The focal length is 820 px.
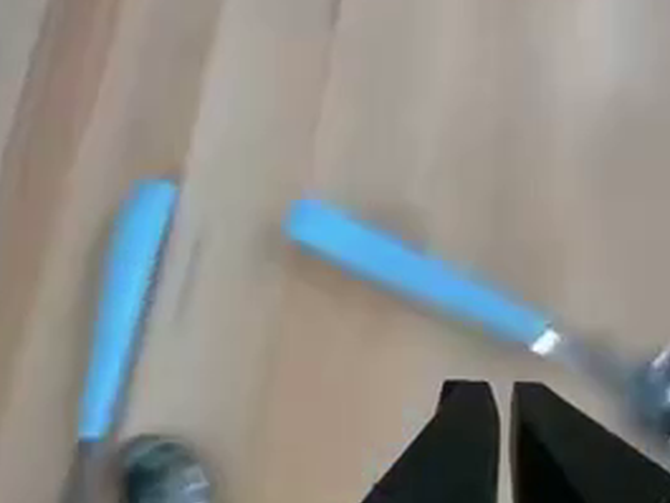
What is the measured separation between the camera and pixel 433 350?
9.47 inches

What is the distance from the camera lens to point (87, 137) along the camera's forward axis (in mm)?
312

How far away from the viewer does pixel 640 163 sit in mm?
242

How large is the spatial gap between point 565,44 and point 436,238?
7.9 centimetres

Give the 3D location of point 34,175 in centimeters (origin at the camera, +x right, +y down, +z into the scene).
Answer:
(-10.7, -2.7, 31.3)

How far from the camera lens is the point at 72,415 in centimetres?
27.1

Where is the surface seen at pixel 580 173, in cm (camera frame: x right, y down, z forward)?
(7.6, -2.4, 24.7)

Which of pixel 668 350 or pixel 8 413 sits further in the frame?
pixel 8 413

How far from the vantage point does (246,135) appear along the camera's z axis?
291 mm

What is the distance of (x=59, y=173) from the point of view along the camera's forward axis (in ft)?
1.016

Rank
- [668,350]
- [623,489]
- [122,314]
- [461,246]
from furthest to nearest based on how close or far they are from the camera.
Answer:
[122,314]
[461,246]
[668,350]
[623,489]

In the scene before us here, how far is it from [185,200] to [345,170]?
0.185 ft

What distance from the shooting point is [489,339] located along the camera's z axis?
23.6 cm

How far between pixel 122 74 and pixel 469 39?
0.130 meters

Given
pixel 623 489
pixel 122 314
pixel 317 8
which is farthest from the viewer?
pixel 317 8

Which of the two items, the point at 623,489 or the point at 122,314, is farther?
the point at 122,314

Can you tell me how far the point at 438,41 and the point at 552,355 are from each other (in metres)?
0.117

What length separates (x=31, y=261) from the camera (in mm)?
299

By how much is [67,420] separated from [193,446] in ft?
0.149

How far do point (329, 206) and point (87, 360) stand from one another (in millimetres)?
93

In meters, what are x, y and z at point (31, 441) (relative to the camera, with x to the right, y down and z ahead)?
(-0.095, 0.060, 0.272)

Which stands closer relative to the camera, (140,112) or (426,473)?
(426,473)

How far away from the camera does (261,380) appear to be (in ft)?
0.834
